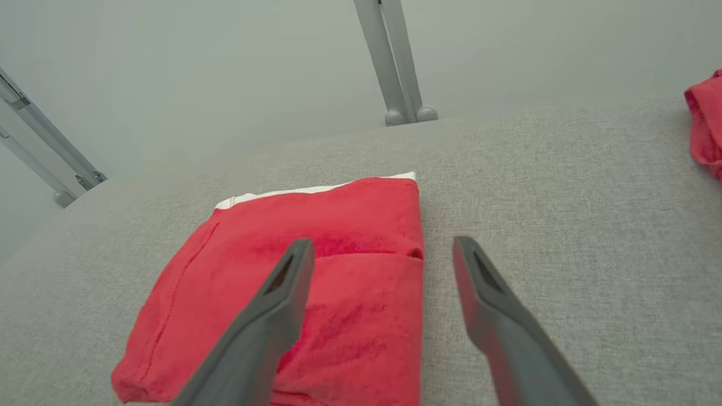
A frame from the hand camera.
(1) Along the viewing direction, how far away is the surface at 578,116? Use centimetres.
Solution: Around 30.4 centimetres
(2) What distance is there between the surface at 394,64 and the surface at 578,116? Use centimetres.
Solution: Around 41.8 centimetres
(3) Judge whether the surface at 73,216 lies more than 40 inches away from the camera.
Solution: No
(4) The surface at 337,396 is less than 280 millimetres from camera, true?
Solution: Yes
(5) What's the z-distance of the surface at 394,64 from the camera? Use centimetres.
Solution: Around 65.8 centimetres
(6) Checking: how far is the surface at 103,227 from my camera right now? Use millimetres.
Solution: Around 431 millimetres
